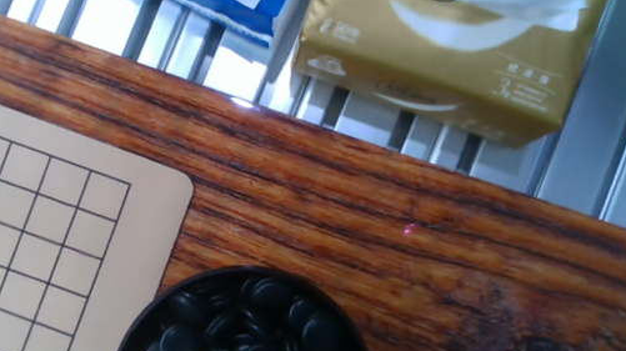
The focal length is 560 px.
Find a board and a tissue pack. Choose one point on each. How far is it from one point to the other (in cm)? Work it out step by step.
Board: pixel (9, 220), depth ≈ 31.8 cm
Tissue pack: pixel (472, 66), depth ≈ 26.4 cm
Difference in the image plane ≈ 24.9 cm
Depth difference = 31.8 - 26.4 = 5.4 cm
Straight-line distance = sqrt(difference in the image plane^2 + depth difference^2) = sqrt(24.9^2 + 5.4^2) = 25.5 cm
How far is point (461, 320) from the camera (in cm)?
31.3
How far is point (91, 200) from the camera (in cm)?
31.8
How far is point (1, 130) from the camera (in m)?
0.320
